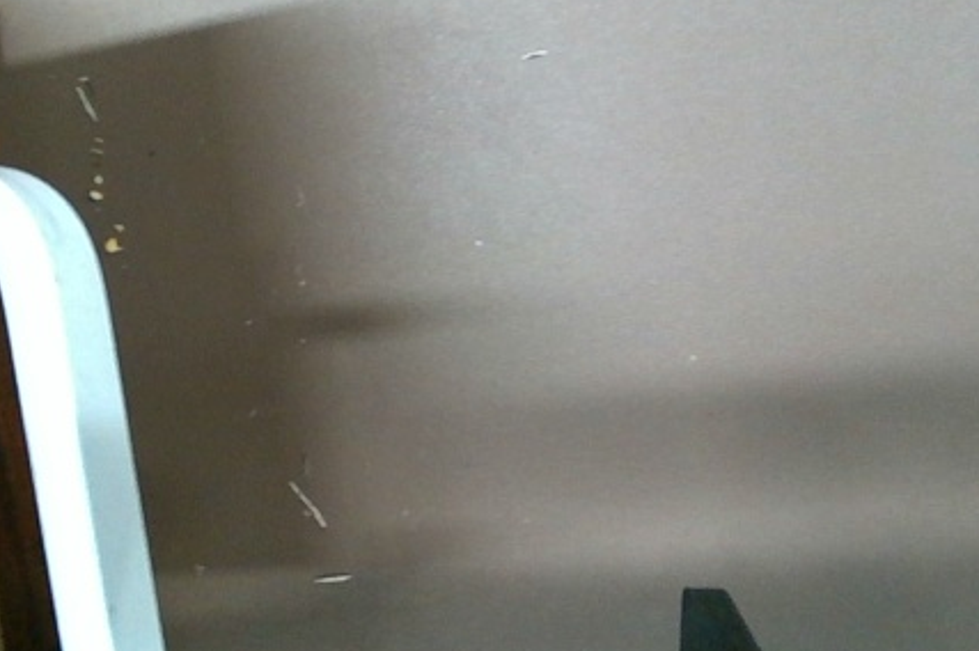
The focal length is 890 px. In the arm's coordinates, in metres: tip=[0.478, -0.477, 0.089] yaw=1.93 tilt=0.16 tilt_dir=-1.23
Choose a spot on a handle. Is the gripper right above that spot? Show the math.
Handle: pixel (81, 471)
Going straight down, the gripper lands at: (495, 456)
Offset right in the image: about -0.033 m
Offset up in the image: about 0.041 m
Image right, in the arm's axes = (cos(yaw), sin(yaw)) = (cos(1.93), sin(1.93)) = (-0.352, 0.936)
Image up, in the arm's axes = (-sin(yaw), cos(yaw)) = (-0.936, -0.352)
Move = offset right * image right + offset up * image up = -0.033 * (-0.352, 0.936) + 0.041 * (-0.936, -0.352) = (-0.027, -0.045) m
Goal = tip + move = (0.478, -0.477) + (-0.027, -0.045) = (0.451, -0.522) m
Distance to move = sqrt((-0.027)^2 + (-0.045)^2) = 0.052 m
Lined up (within 0.02 m)? 0.052 >= 0.02, so no
